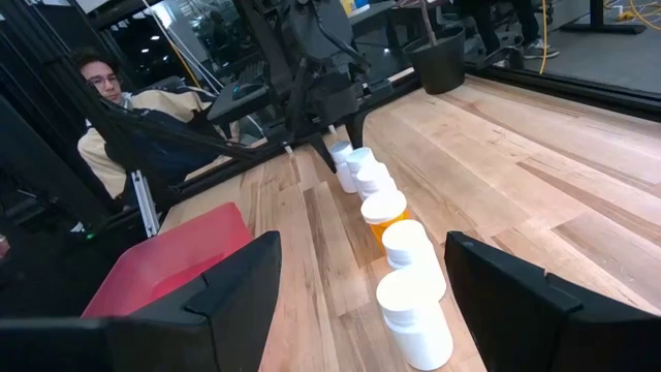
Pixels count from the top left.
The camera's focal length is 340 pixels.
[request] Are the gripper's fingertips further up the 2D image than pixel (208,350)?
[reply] Yes.
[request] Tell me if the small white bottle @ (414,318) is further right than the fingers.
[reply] Yes.
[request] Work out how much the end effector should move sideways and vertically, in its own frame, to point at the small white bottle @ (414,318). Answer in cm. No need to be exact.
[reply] 4 centimetres right / 10 centimetres down.
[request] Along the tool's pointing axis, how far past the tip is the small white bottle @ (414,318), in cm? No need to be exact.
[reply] 8 centimetres.
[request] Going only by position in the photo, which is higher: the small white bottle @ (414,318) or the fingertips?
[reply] The fingertips.
